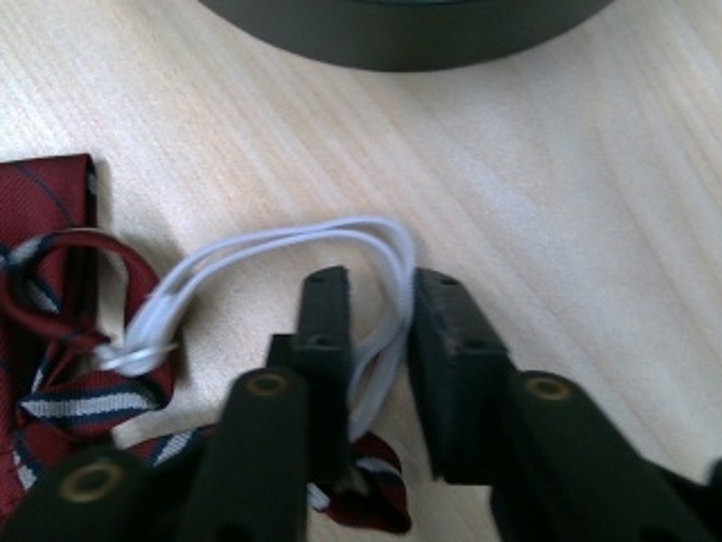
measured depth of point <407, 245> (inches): 4.4
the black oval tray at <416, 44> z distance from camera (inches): 3.9
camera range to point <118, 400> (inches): 3.9
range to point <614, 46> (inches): 4.6
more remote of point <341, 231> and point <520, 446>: point <341, 231>
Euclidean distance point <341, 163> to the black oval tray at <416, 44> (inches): 1.2
